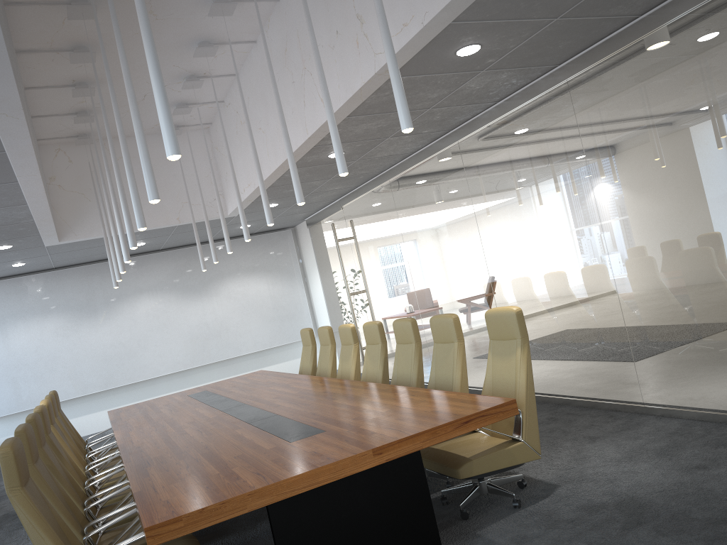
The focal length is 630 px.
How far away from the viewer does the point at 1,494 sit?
939cm

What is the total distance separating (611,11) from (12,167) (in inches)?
203

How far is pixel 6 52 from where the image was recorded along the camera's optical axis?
344cm

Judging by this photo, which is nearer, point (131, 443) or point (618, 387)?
point (131, 443)

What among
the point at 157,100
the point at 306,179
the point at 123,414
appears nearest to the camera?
the point at 157,100

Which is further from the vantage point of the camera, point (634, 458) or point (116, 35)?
point (634, 458)

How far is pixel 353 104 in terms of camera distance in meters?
5.88

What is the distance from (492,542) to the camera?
161 inches

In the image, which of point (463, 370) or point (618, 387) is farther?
point (618, 387)

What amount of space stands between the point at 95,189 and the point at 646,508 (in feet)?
27.7

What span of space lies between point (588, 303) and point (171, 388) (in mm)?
9223

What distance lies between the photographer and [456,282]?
8.67m

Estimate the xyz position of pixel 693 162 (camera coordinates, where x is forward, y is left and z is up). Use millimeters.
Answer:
(5134, -2695, 894)

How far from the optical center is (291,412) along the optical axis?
5407mm

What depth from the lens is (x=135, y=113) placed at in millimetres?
3988

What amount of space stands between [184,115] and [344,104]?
4.70 metres

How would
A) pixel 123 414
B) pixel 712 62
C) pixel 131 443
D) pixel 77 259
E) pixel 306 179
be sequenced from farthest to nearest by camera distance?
1. pixel 77 259
2. pixel 306 179
3. pixel 123 414
4. pixel 131 443
5. pixel 712 62

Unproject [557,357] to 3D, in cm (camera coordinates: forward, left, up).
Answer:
(709, -219, -96)

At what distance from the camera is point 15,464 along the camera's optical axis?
11.3 ft

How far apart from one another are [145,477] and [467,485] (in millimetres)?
2368

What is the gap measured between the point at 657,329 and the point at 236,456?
13.0ft

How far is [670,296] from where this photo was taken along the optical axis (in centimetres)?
559

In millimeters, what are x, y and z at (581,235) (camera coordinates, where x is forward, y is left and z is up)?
(6411, -2216, 372)
